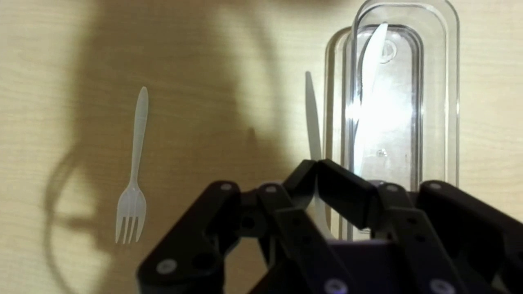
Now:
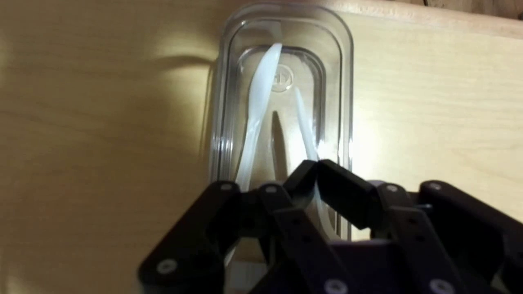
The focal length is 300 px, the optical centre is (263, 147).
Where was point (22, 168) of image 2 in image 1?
[193, 132]
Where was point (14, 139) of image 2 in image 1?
[184, 111]
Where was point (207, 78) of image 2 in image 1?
[325, 55]
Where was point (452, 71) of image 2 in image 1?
out of view
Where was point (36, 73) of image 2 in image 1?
[193, 59]
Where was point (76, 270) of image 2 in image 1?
hidden
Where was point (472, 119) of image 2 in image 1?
out of view
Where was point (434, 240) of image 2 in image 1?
on the gripper
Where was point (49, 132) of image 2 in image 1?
[208, 104]
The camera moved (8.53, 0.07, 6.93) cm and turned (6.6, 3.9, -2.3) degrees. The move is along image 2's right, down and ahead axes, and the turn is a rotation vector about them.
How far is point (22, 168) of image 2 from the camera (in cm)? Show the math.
Match in image 1: (193, 132)
Lens distortion: small
With the camera's turn undone = (193, 132) rotated by (-6.6, -3.9, 2.3) degrees = (171, 163)
Shift in x = 171 - 22 = 149 px
Pixels from centre = 171 - 263 = -92 px
Depth = (focal length × move right - pixels from centre × move ahead) / shift = (300 × 8.53 - (-92) × 6.93) / 149 = (2559 - (-637.56)) / 149 = 3196.56 / 149 = 21.5 cm
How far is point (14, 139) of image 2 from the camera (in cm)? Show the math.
Match in image 1: (184, 111)
Lens distortion: small
With the camera's turn undone = (184, 111) rotated by (-6.6, -3.9, 2.3) degrees = (163, 142)
Shift in x = 163 - 14 = 149 px
Pixels from centre = 163 - 263 = -100 px
Depth = (focal length × move right - pixels from centre × move ahead) / shift = (300 × 8.53 - (-100) × 6.93) / 149 = (2559 - (-693)) / 149 = 3252 / 149 = 21.8 cm
